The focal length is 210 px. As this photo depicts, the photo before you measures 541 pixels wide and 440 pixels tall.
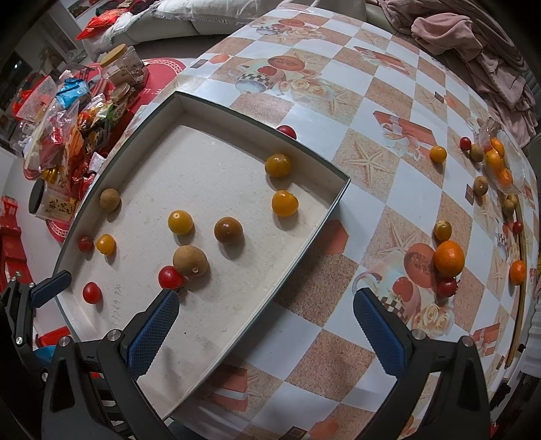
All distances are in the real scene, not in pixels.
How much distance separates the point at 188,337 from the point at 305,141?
0.711 feet

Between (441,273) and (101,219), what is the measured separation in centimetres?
37.1

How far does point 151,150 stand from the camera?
202mm

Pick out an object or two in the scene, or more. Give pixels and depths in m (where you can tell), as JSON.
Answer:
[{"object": "shallow white tray", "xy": [237, 305], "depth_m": 0.163}, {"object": "longan", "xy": [190, 261], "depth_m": 0.149}, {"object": "red tomato", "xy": [447, 287]}]

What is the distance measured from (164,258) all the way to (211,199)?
0.228 feet

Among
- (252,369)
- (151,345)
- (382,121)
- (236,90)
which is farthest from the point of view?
(236,90)

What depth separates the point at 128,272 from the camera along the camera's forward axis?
0.17m

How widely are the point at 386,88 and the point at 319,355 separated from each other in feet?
1.09

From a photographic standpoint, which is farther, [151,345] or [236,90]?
[236,90]

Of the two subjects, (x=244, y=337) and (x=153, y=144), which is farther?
(x=153, y=144)

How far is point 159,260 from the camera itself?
17.4 centimetres

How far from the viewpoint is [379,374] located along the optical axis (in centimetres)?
14.5

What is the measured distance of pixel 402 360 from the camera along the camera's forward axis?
51mm

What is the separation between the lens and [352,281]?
0.17m

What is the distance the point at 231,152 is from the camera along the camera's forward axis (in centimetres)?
19.2

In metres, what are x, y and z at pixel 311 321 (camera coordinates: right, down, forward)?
(0.039, 0.077, 0.162)

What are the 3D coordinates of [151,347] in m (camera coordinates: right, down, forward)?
(-0.056, 0.057, 0.079)

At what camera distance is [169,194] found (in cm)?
18.8
